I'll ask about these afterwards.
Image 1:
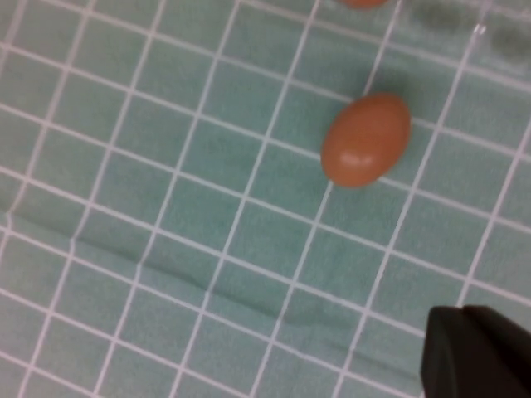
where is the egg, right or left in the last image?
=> right
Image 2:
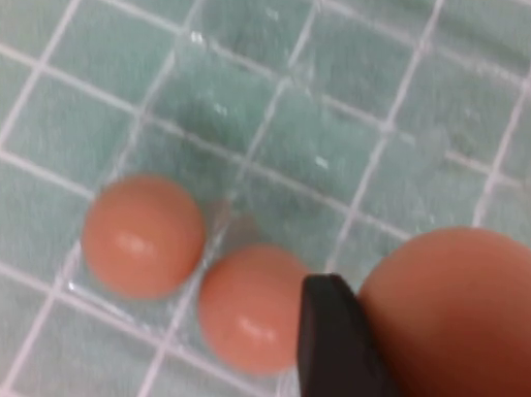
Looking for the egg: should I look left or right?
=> left
